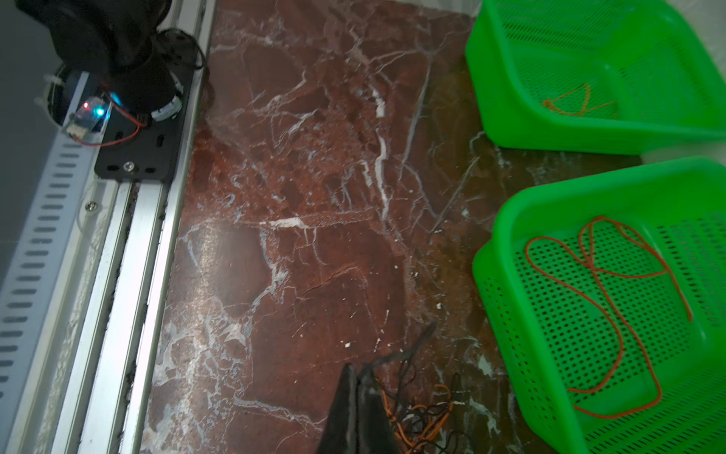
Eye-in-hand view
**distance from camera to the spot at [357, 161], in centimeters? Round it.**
34 centimeters

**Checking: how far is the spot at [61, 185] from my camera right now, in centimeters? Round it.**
26 centimeters

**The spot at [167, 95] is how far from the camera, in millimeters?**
283 millimeters

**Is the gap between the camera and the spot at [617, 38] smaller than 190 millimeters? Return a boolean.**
false

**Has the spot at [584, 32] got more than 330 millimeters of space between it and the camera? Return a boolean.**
true

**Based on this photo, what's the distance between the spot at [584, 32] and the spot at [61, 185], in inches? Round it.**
31 inches

